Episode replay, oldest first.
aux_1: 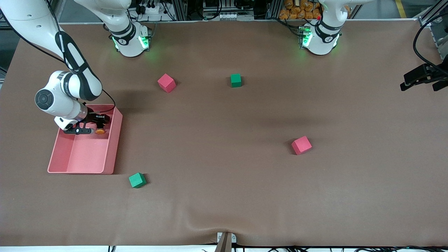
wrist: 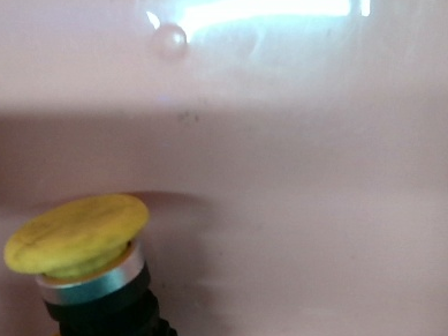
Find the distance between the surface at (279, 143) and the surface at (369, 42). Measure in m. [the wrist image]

0.036 m

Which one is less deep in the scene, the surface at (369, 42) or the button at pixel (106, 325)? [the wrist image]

The button at pixel (106, 325)

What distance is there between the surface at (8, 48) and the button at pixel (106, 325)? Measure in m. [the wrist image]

0.081 m

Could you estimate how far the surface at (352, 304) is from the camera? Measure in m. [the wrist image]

0.146 m

